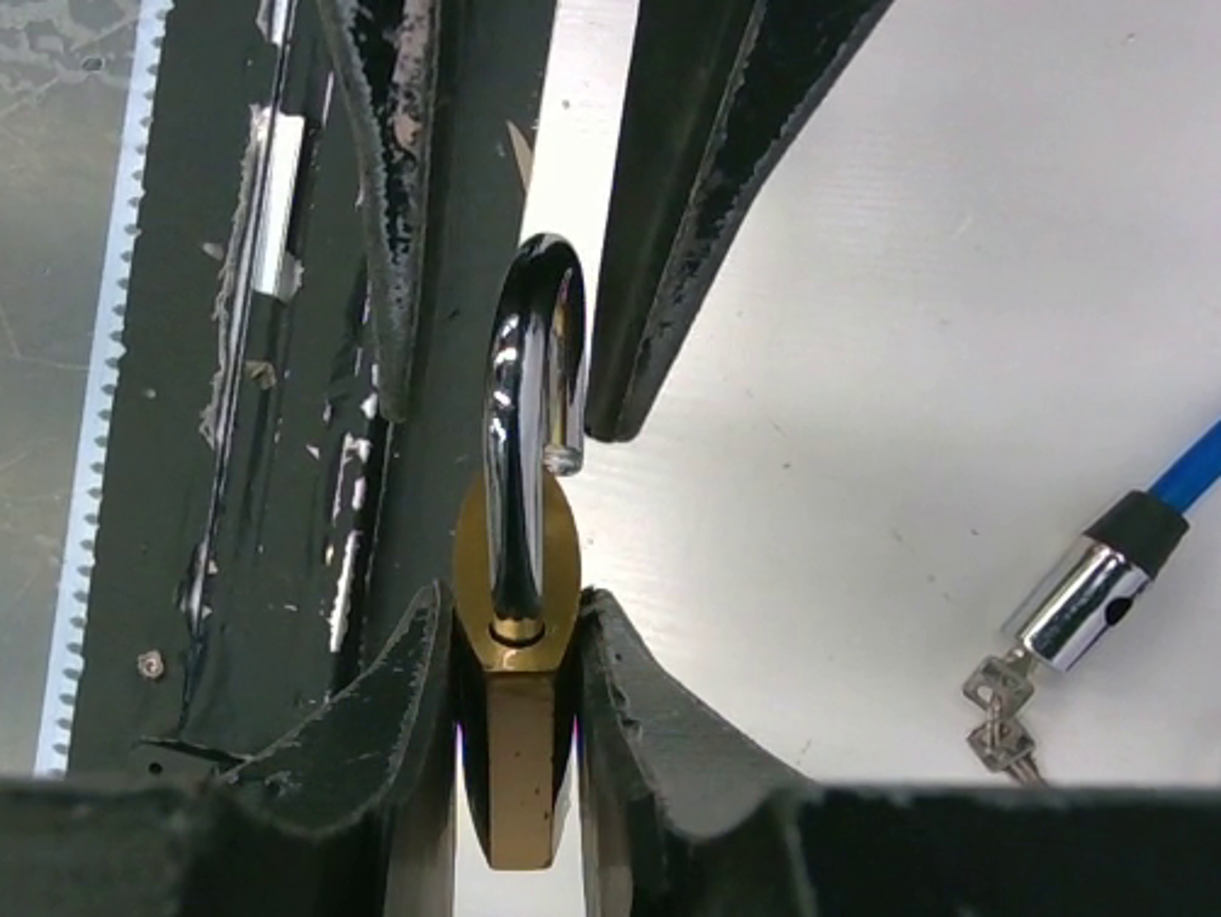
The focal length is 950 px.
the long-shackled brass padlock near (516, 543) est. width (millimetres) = 16
